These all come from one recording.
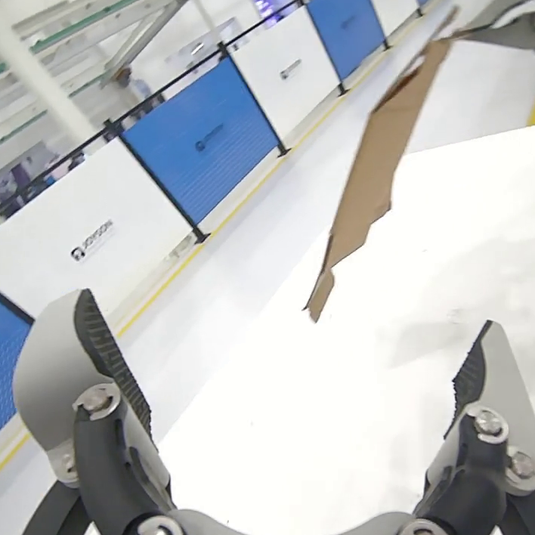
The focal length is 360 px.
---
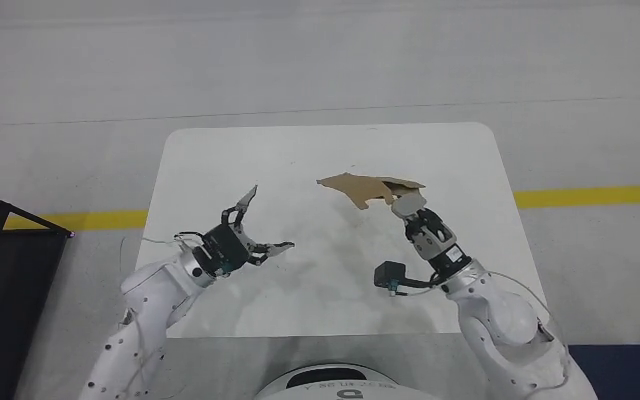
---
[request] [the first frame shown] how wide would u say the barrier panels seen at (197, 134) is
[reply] 0.89 m.
